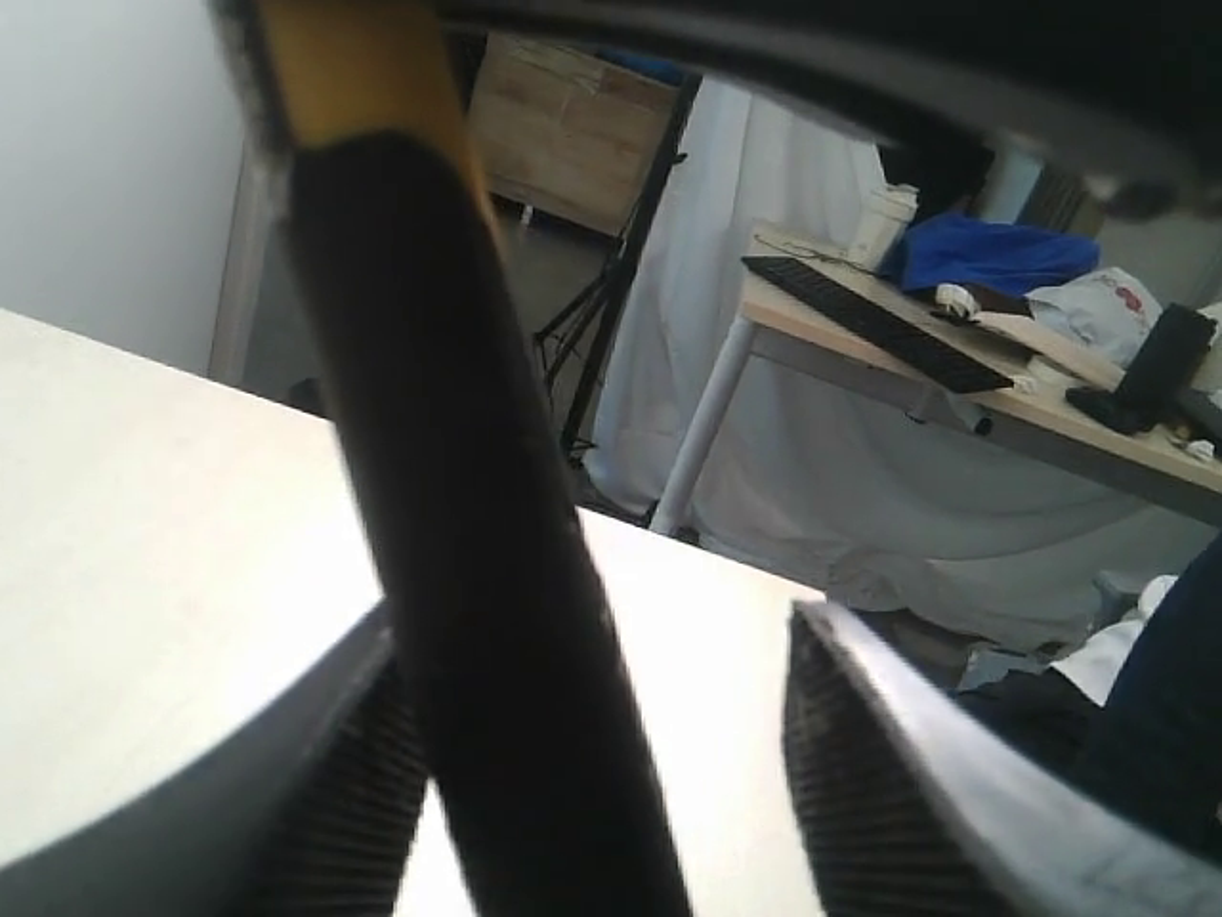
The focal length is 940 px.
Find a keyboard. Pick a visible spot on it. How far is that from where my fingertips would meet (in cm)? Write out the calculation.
Where the fingertips would meet: pixel (620, 666), depth: about 12.0 cm
Keyboard: pixel (961, 373), depth: about 123.7 cm
Ahead = object depth - fingertip depth = 123.7 - 12.0 = 111.7 cm
Right of the fingertips: about 46.2 cm
Down from the fingertips: about -8.8 cm
Distance = sqrt(ahead^2 + right^2 + down^2) = sqrt(111.7^2 + 46.2^2 + (-8.8)^2) = 121.2 cm
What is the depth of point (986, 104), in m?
0.059
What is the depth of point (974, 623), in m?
2.133
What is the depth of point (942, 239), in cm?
159.7
